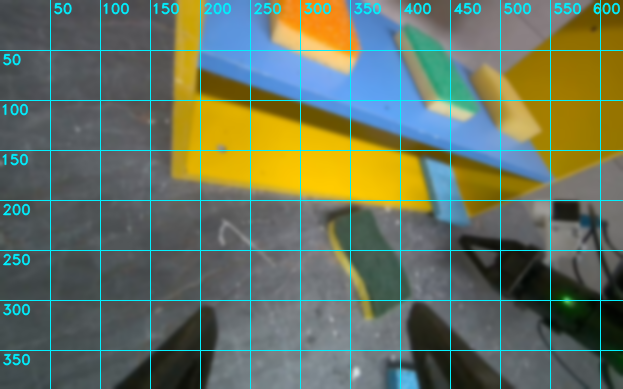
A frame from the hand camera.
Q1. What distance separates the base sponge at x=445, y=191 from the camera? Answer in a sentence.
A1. The base sponge at x=445, y=191 has a depth from the camera of 420 millimetres.

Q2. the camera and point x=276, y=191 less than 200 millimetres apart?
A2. No.

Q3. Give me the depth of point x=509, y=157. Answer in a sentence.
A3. Point x=509, y=157 has a depth from the camera of 304 millimetres.

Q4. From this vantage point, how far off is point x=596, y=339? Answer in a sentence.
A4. From the lens, point x=596, y=339 is about 242 millimetres away.

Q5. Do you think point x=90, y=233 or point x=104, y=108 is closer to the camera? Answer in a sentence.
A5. Comparing point x=90, y=233 with point x=104, y=108, the nearer to the camera is point x=90, y=233.

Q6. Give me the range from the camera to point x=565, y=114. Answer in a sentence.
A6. The camera is separated from point x=565, y=114 by 346 millimetres.

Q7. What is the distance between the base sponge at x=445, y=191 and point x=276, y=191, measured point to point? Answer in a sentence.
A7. distance from the base sponge at x=445, y=191 to point x=276, y=191 is roughly 308 millimetres

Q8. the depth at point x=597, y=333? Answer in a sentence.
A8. In camera coordinates, point x=597, y=333 has a depth of 240 millimetres.

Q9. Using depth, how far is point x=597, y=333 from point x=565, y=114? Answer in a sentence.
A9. The vector from point x=597, y=333 to point x=565, y=114 has a length of 278 millimetres.

